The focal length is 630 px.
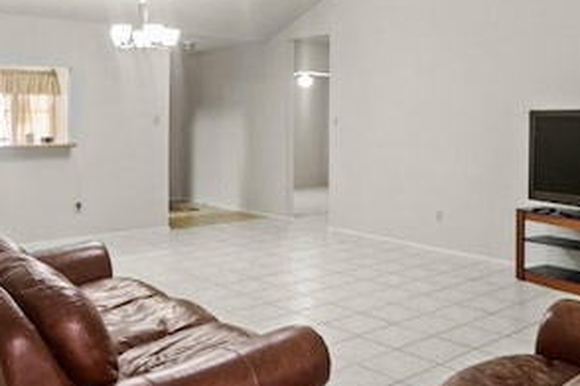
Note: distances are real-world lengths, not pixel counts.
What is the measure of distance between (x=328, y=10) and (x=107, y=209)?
346 cm

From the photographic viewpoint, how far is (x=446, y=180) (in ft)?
20.0

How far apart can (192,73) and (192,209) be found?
7.34 feet

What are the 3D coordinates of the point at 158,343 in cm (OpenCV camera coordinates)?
(-49, 58, 266)

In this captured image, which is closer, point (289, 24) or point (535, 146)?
point (535, 146)

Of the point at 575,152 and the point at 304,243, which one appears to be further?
the point at 304,243

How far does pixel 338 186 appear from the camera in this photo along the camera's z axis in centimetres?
754

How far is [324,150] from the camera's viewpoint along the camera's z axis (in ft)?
39.4

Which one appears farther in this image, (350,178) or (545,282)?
(350,178)

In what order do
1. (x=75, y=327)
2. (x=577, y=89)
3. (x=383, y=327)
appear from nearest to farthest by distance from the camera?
1. (x=75, y=327)
2. (x=383, y=327)
3. (x=577, y=89)

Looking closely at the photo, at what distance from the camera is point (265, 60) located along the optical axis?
8652 millimetres

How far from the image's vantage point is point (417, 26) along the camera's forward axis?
20.5 ft

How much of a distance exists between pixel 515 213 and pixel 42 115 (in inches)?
202

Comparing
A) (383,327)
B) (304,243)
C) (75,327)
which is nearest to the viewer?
(75,327)

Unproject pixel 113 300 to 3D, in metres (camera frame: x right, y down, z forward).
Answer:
(-0.81, 0.50, 3.29)

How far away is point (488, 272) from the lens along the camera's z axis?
5.38 metres

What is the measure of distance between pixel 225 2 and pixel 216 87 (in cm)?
267

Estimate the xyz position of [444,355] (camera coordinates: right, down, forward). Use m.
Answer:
(0.89, 0.91, 3.56)

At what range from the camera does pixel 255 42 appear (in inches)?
346

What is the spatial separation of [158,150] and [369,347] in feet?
16.4

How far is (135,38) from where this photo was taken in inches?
223

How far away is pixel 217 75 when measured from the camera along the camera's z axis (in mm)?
9728

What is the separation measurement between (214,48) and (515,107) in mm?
5491
